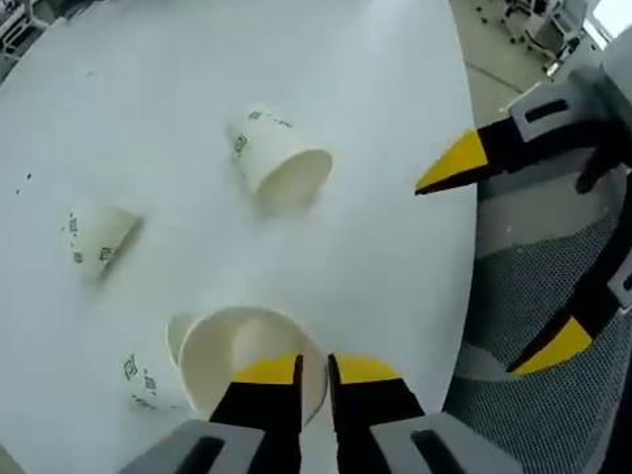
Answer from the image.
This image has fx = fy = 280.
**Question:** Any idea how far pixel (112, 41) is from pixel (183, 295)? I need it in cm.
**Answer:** About 50 cm.

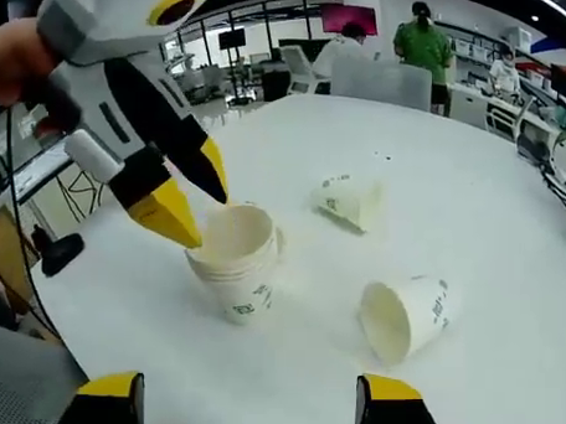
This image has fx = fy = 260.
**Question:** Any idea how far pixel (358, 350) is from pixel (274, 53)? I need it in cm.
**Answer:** About 480 cm.

